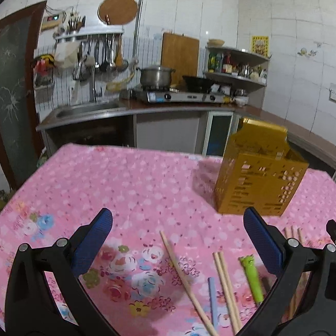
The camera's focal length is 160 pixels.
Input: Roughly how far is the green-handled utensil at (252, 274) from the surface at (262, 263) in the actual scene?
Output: The 3D distance between the green-handled utensil at (252, 274) and the surface at (262, 263) comes to 3.4 cm.
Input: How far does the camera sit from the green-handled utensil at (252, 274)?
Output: Seen from the camera, the green-handled utensil at (252, 274) lies at a depth of 16.6 cm.
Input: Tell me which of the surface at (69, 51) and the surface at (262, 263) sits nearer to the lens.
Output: Depth-wise, of the surface at (69, 51) and the surface at (262, 263), the nearer is the surface at (262, 263).
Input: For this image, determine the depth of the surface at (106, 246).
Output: The depth of the surface at (106, 246) is 20.7 cm.
